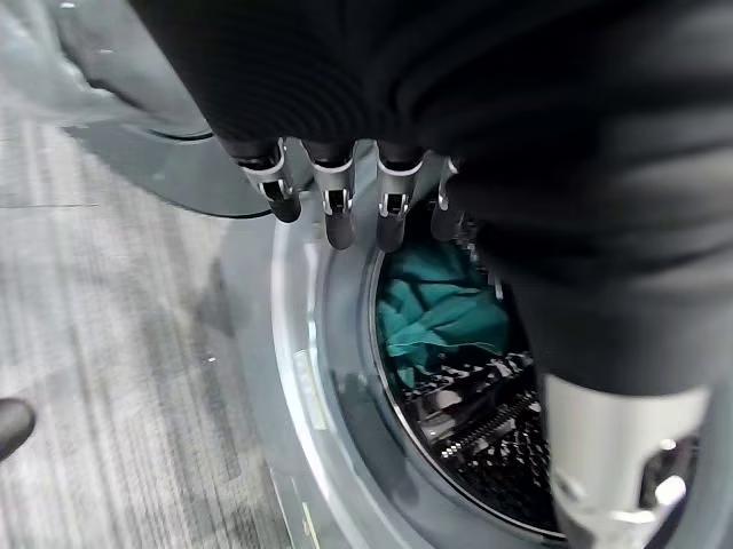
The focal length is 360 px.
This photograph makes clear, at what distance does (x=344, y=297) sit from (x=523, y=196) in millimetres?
312

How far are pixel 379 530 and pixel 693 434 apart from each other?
334mm

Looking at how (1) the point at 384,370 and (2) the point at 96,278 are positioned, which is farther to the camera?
(2) the point at 96,278

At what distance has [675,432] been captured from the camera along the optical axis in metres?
0.067

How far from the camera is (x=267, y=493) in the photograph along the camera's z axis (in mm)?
564

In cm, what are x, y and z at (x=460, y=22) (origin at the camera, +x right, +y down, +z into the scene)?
(1.1, -3.5, 4.6)

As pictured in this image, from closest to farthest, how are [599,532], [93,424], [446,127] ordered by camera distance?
[446,127] < [599,532] < [93,424]

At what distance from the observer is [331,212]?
166mm

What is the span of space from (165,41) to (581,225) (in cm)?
7.7

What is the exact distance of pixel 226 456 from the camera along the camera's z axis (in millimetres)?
549

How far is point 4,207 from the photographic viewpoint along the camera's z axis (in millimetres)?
485

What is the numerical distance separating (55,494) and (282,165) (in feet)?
1.838

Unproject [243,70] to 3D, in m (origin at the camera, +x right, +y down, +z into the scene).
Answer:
(-0.024, -0.040, 0.064)

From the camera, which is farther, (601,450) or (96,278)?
(96,278)

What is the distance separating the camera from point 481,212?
0.068 meters

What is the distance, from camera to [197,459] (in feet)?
1.732

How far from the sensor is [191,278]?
1.958 ft

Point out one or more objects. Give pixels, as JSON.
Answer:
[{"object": "teal cloth", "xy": [440, 321]}]
